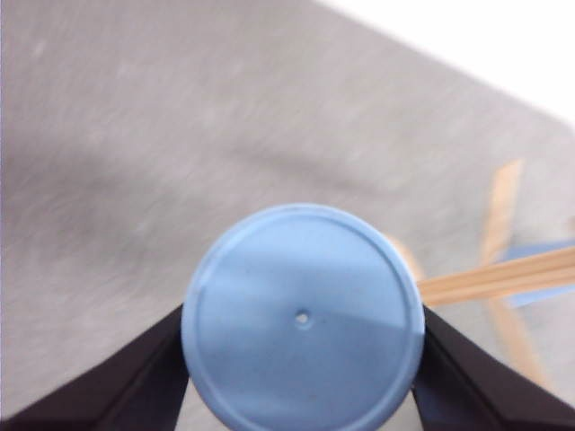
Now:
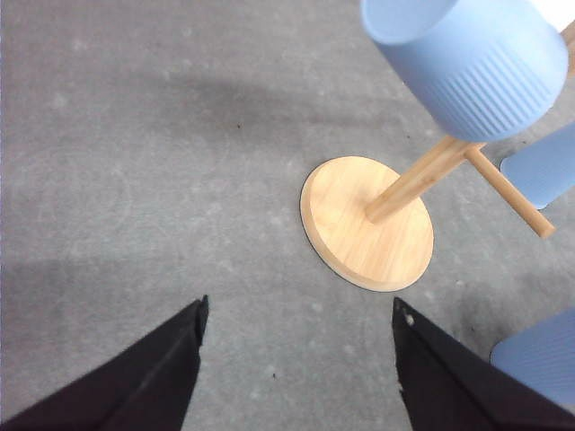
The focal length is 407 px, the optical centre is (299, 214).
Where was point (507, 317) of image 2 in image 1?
hidden
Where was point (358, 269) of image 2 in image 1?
hidden
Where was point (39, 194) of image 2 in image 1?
[54, 252]
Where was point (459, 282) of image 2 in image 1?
hidden
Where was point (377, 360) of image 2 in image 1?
out of view
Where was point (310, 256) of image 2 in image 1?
hidden
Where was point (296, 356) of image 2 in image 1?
out of view
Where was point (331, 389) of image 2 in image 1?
out of view
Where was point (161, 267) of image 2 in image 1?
hidden
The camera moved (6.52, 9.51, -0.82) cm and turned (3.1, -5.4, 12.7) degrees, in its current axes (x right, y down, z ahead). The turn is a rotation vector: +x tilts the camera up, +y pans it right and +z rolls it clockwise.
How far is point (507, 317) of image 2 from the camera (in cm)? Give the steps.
Match in image 1: hidden, so can't triangulate
Estimated depth: about 44.6 cm
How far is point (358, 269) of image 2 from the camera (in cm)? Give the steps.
Match in image 1: hidden, so can't triangulate
Estimated depth: about 38.4 cm
